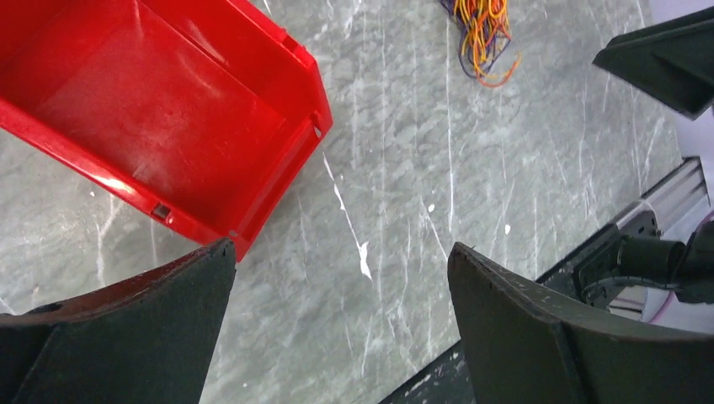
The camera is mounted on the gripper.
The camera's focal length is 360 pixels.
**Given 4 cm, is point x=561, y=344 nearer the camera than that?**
no

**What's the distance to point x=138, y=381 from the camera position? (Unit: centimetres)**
Looks like 8.3 cm.

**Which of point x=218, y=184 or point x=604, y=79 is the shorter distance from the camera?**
It's point x=218, y=184.

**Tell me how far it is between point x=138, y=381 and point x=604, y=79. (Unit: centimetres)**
Estimated: 59.8 cm.

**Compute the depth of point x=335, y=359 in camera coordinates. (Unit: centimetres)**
Maybe 29.7 cm.

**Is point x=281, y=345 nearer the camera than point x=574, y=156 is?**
yes

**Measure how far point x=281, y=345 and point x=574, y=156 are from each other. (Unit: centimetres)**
Around 41.0 cm, point to point.

